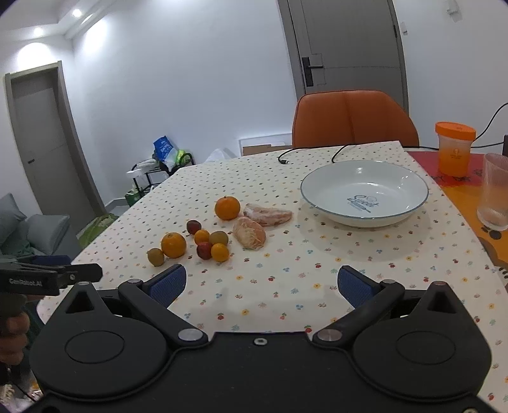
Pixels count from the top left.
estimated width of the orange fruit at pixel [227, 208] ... 43 millimetres.
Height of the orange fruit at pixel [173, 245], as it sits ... 33 millimetres.
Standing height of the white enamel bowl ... 38 millimetres.
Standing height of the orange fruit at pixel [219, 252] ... 21 millimetres.
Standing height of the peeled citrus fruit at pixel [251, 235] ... 20 millimetres.
